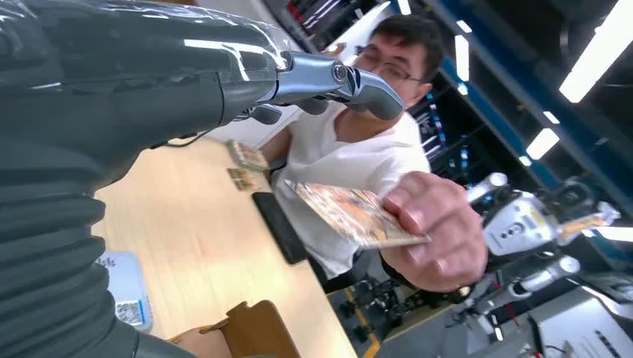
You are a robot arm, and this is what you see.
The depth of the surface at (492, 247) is 176 cm.
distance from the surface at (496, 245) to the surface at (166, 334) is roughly 183 cm
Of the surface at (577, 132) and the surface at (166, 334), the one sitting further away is the surface at (577, 132).
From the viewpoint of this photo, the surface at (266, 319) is 28 cm away.
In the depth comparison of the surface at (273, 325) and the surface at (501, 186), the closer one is the surface at (273, 325).
